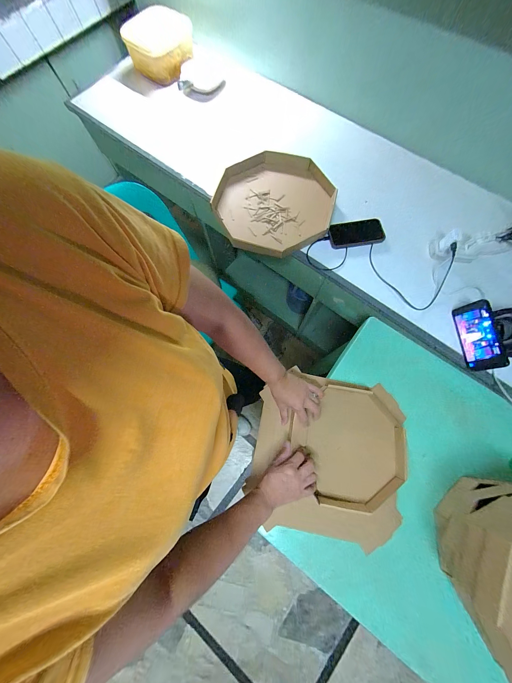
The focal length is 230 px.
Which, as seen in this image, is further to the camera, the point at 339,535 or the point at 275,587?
the point at 275,587

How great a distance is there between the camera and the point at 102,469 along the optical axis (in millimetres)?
168

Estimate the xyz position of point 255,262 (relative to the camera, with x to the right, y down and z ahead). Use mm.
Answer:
(-2, -388, 1143)

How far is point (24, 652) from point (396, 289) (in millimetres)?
808

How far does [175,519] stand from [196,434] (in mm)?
75

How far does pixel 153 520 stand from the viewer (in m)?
0.199

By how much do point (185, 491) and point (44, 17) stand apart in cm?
215.7

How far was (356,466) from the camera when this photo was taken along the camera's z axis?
1.813 ft

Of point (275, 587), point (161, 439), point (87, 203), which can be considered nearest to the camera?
point (87, 203)

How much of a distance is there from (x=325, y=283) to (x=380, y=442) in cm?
45.9

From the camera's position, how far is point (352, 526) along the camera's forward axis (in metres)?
0.502

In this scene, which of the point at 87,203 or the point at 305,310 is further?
the point at 305,310

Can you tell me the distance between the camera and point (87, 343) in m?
0.153

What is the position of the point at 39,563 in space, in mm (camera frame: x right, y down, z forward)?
(-130, 133, 140)

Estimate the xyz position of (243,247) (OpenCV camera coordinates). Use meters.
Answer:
(-0.038, -0.279, 0.694)

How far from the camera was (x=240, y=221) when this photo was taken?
724 mm

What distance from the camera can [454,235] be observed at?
63.6 cm

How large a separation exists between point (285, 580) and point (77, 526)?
1.329m

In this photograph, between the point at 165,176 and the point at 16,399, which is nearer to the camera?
the point at 16,399

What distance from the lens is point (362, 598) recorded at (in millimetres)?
482

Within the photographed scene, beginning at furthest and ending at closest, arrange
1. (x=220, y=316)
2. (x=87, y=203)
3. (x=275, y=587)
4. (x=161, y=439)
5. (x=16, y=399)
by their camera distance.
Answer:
(x=275, y=587) → (x=220, y=316) → (x=161, y=439) → (x=87, y=203) → (x=16, y=399)

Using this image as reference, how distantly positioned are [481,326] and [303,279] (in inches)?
18.92

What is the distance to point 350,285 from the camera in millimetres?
666
